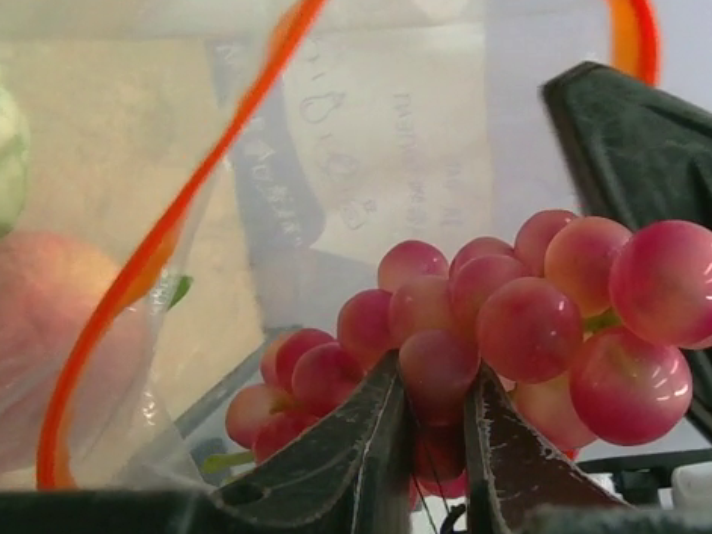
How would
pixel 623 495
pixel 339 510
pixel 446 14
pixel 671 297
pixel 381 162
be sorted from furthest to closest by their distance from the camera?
pixel 381 162, pixel 446 14, pixel 623 495, pixel 671 297, pixel 339 510

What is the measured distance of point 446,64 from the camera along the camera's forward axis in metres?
0.579

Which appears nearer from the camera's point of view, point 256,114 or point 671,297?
point 671,297

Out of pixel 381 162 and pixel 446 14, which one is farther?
pixel 381 162

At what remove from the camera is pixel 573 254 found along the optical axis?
0.411ft

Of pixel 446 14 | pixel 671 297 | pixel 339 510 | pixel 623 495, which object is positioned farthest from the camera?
pixel 446 14

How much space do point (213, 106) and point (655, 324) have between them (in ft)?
1.628

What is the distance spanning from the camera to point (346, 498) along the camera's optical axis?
2.87 inches

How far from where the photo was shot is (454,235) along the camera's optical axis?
0.614 metres

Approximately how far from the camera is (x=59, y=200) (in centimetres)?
37.4

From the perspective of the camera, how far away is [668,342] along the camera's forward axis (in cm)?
11.4

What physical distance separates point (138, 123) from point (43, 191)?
10.5cm

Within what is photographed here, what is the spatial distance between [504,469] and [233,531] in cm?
4.7

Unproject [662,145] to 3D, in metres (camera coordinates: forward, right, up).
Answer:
(0.136, 0.068, 0.027)

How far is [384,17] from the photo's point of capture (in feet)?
1.913

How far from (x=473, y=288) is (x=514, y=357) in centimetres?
2.0

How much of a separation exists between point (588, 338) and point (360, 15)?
52.2 centimetres

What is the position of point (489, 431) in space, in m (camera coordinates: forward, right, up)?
(0.094, 0.020, -0.024)

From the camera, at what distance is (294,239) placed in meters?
0.648

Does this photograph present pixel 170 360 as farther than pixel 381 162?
No

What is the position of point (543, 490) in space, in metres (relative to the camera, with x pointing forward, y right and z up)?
(0.073, 0.022, -0.026)

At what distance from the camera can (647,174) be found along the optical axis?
0.137 m

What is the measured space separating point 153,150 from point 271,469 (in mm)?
413
